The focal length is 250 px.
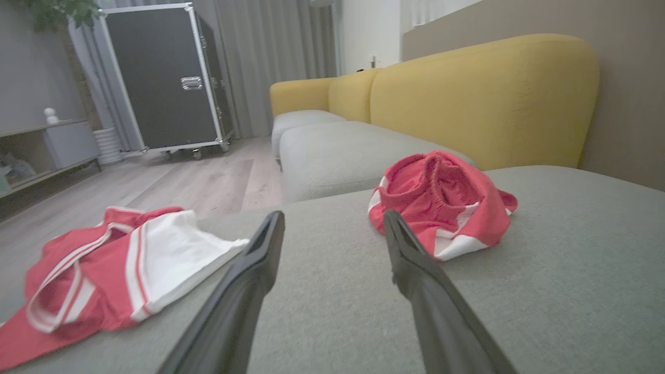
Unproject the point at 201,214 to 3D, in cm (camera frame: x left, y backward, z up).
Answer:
(71.1, -136.3, -8.6)

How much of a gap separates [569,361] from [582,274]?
112 millimetres

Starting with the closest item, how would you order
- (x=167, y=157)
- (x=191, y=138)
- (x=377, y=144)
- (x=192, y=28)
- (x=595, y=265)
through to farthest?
(x=595, y=265), (x=377, y=144), (x=192, y=28), (x=191, y=138), (x=167, y=157)

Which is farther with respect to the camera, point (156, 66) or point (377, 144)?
point (156, 66)

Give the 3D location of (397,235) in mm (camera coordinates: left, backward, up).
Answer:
(-23, -92, -13)

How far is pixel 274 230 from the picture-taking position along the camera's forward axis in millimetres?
90

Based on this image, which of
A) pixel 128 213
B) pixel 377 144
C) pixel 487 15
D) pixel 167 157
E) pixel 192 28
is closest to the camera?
pixel 128 213

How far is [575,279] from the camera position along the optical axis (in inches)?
9.41

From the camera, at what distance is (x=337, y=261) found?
28.5cm

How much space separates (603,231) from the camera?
0.997ft

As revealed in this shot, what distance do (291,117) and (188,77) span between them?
0.982 meters

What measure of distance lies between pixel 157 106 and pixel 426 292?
2821 mm

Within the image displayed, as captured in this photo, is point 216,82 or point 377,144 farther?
point 216,82

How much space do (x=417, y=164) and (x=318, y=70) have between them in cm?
362.7

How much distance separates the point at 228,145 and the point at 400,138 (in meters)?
2.265

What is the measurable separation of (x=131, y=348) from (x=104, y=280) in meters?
0.085

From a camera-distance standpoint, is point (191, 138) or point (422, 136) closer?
point (422, 136)

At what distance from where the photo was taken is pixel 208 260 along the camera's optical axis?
0.284m

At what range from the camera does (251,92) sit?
338.9 cm

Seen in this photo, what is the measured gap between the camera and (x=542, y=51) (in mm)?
640

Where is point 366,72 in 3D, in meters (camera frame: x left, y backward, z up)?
(-0.234, -1.772, 0.880)

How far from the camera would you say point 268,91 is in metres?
3.431

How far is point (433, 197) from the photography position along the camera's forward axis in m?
0.277
